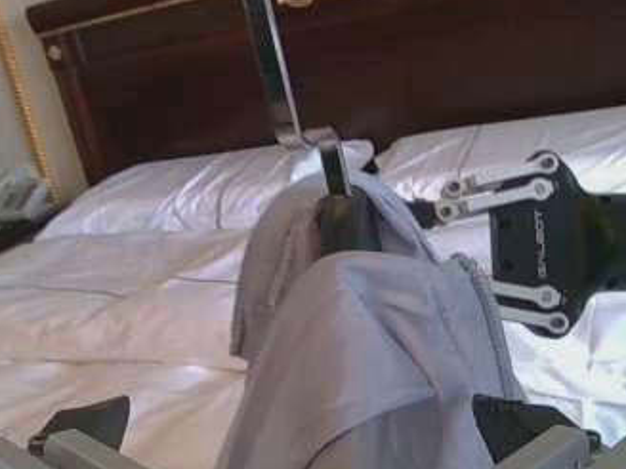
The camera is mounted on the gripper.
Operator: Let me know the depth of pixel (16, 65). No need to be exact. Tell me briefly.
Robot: Roughly 240 centimeters from the viewpoint.
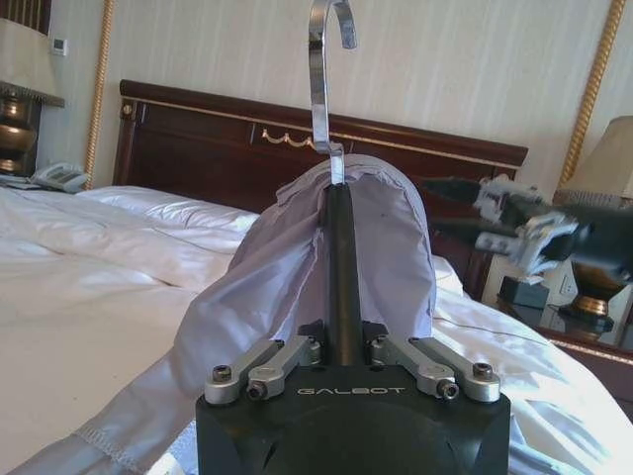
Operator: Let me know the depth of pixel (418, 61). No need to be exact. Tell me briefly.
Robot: Roughly 172 centimeters from the viewpoint.
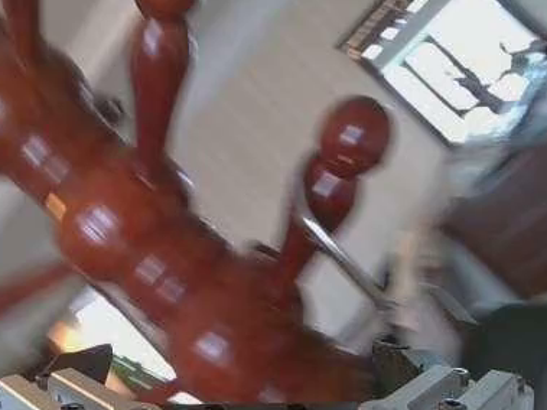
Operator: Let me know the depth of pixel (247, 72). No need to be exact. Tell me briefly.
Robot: Roughly 349 centimeters from the viewpoint.
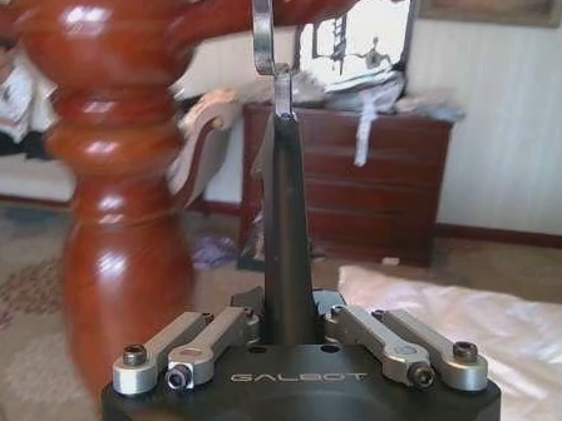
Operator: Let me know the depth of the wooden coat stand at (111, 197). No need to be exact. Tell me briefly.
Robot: Roughly 25 centimeters from the viewpoint.
